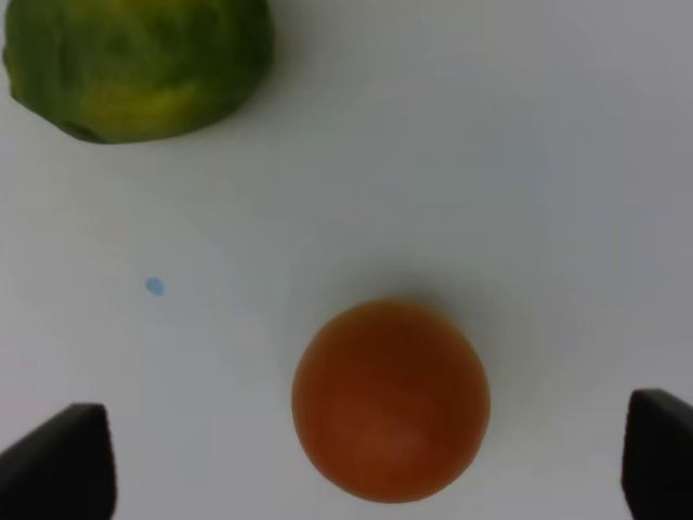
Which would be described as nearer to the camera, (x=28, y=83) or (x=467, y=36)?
(x=28, y=83)

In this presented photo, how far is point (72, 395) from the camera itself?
0.256 m

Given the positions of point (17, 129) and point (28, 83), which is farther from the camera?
point (17, 129)

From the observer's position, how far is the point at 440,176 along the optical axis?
9.72 inches

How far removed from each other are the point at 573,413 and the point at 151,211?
17.7cm

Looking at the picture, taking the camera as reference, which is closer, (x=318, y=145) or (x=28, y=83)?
(x=28, y=83)

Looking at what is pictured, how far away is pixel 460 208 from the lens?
247mm

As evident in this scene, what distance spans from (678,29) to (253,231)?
174 mm

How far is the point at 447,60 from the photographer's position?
0.247 meters

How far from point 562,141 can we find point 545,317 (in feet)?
0.217

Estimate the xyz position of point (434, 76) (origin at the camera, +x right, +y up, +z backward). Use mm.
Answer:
(34, 71, -247)

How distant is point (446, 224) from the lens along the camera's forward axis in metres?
0.247

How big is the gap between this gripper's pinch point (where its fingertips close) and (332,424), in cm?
9.1

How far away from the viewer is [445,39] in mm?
247

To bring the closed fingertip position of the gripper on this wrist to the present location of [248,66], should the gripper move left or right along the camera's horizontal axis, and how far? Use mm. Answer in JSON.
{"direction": "left", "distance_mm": 35}

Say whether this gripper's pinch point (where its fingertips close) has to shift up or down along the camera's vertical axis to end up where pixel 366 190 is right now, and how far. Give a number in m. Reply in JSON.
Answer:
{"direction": "up", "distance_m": 0.059}

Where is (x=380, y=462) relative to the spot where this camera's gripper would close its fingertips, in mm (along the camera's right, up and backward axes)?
(6, -30, -83)

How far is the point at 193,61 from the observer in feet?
0.643

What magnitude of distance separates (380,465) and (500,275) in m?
0.087

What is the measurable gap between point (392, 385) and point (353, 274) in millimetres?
57

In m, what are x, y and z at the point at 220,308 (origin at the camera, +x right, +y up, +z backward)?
(-0.048, -0.017, -0.252)

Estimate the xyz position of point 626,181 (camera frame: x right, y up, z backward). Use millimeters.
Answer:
(104, 31, -244)

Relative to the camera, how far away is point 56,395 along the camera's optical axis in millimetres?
256

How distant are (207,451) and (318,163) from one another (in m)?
0.119

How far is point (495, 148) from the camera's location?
0.246m
